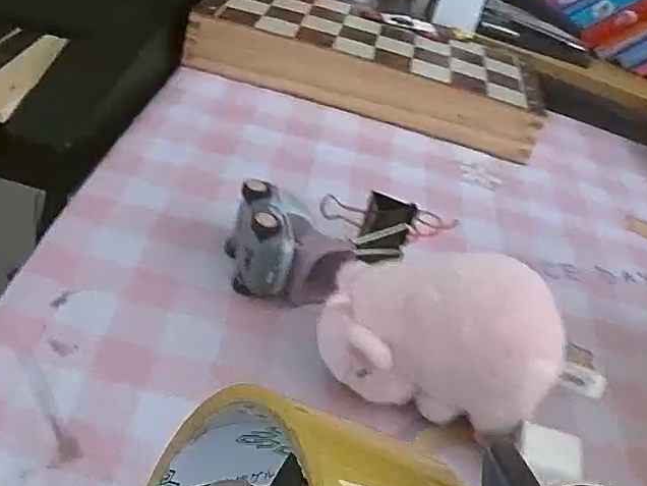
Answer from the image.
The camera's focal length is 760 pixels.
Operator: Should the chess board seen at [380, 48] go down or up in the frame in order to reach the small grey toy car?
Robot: down
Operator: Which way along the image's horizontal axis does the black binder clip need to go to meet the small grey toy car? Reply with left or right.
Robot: left
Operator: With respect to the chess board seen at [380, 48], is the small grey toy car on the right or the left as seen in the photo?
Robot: left
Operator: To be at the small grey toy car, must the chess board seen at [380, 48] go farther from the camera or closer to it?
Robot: closer
